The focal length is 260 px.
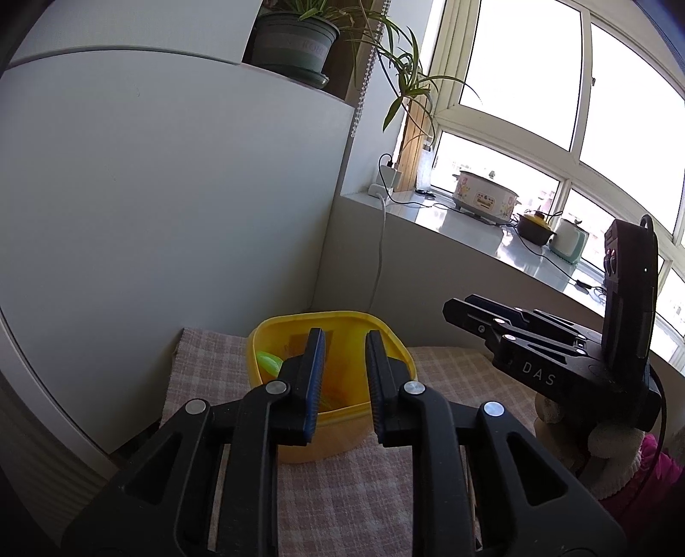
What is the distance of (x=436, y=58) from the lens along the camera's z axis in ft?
2.816

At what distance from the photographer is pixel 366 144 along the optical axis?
56.8 cm

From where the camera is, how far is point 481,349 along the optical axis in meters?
0.518

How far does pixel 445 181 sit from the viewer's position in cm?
115.6

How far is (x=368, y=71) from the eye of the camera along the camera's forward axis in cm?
42.8

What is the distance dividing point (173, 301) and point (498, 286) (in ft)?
1.851

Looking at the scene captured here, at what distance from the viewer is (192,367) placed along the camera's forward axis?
0.984 ft

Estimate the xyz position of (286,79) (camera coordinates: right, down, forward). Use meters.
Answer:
(-0.082, -0.273, 0.298)

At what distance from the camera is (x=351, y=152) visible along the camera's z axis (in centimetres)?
53.0

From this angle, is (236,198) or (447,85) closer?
(236,198)

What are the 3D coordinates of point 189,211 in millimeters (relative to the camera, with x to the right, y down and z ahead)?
(-184, -71, 270)

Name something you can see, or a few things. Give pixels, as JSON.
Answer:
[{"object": "yellow container", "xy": [300, 446]}]

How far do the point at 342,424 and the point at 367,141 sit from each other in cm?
57.5

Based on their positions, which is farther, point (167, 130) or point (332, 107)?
point (332, 107)

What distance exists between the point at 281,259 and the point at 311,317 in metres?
0.261

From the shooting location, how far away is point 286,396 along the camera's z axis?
0.243ft

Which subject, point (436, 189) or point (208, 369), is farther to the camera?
point (436, 189)

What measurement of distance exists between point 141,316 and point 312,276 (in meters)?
0.433
